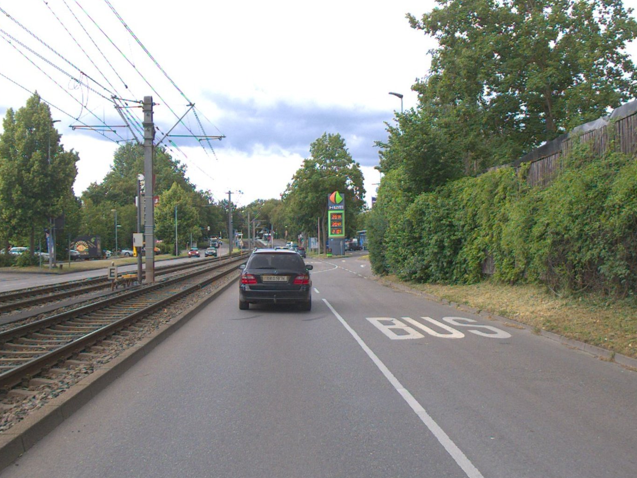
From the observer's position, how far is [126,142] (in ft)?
105

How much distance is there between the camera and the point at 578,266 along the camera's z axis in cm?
1445

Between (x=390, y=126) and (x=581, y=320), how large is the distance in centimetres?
1842

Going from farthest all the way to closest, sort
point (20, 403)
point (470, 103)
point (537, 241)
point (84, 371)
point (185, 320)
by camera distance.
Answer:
point (470, 103)
point (537, 241)
point (185, 320)
point (84, 371)
point (20, 403)

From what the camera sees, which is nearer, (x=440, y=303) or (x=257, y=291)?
(x=257, y=291)

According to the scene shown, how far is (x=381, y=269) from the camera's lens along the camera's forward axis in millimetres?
36602

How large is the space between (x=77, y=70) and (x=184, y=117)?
7.82m

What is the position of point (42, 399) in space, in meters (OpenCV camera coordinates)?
(-2.65, 1.47, 7.13)

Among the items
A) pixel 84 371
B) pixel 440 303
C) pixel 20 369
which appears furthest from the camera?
pixel 440 303

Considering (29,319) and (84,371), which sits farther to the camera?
(29,319)

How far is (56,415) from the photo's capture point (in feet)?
20.6

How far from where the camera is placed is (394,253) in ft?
100

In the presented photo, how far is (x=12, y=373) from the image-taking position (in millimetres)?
9211

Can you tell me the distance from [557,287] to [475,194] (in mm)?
7331

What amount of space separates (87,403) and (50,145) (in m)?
49.9

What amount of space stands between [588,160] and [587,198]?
1.88m

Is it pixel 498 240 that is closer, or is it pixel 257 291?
pixel 257 291

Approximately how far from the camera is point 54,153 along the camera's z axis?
5433cm

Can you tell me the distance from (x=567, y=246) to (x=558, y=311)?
1.42 meters

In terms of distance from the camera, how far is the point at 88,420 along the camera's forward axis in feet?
21.6

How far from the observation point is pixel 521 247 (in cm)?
1708

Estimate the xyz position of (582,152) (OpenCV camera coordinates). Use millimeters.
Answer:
(5443, -1694, 15633)

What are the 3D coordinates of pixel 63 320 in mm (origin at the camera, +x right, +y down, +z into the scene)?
(-5088, 1555, 14816)
